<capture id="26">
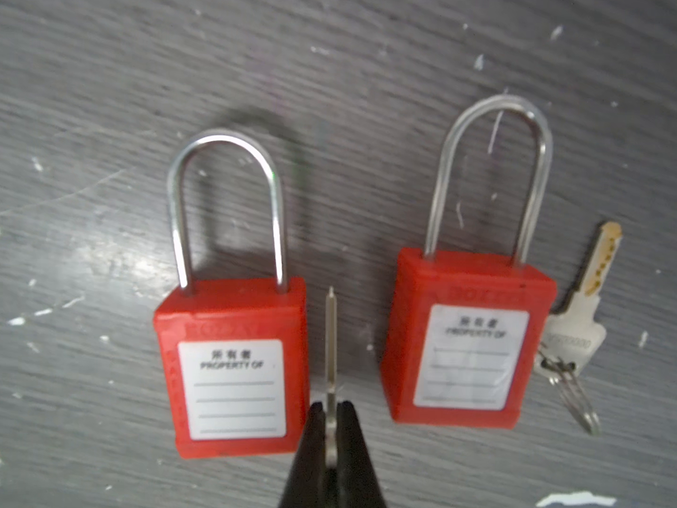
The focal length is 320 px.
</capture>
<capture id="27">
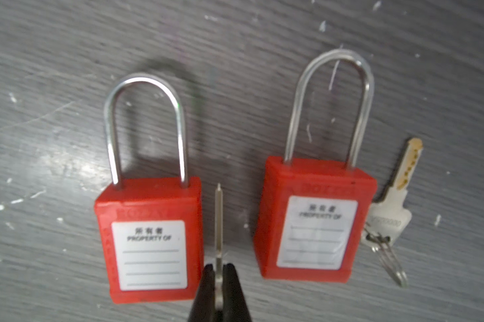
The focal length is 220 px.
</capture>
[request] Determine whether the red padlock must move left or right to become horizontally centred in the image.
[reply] right
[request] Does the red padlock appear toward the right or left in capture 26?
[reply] left
